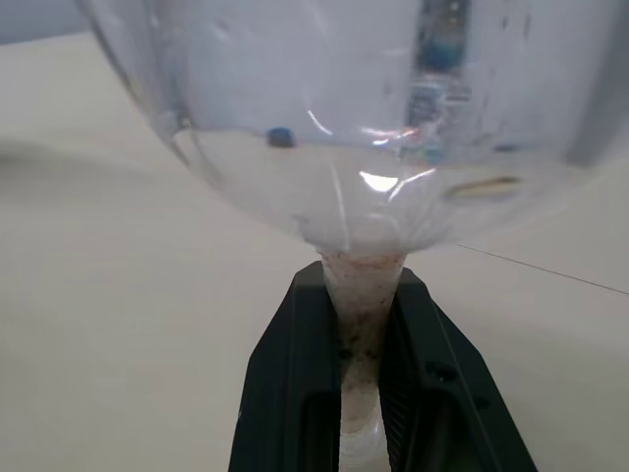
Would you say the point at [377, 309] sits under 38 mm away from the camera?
No.

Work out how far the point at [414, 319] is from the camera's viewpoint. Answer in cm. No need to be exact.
Looks like 7 cm.

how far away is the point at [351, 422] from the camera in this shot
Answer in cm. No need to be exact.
Close to 9 cm.

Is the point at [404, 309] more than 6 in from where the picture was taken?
No.

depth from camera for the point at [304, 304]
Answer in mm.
71 mm, roughly.

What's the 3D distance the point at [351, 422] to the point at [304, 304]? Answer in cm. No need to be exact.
I get 3 cm.

